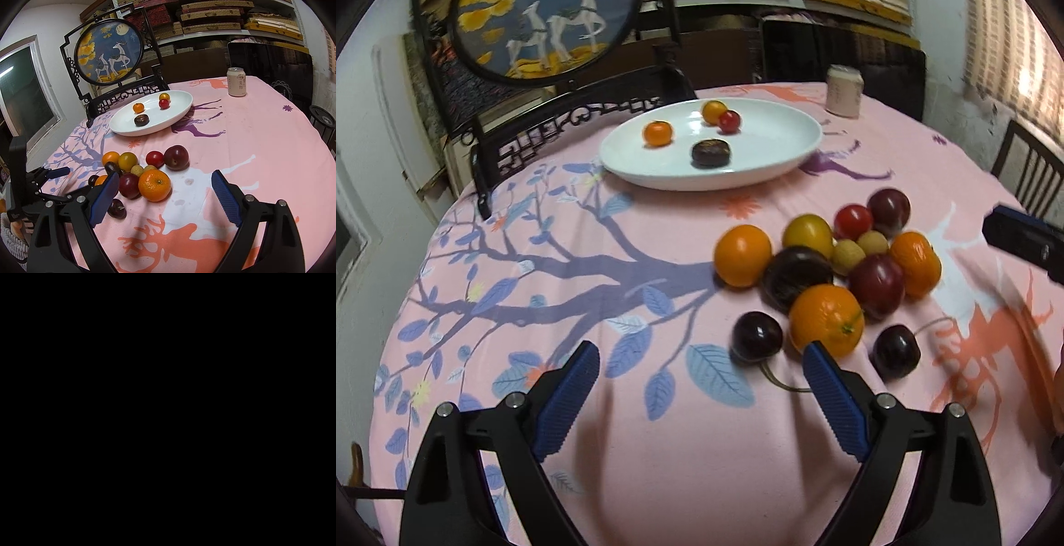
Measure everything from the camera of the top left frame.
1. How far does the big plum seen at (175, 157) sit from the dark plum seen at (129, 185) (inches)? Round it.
That's roughly 3 inches.
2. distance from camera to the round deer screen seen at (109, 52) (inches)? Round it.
About 16 inches from the camera.
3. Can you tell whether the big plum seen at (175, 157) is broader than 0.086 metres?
no
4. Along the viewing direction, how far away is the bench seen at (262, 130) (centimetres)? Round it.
Close to 21 centimetres.
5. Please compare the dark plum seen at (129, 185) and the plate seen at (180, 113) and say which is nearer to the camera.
the dark plum
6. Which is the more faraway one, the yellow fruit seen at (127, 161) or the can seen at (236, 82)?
The farther one is the can.
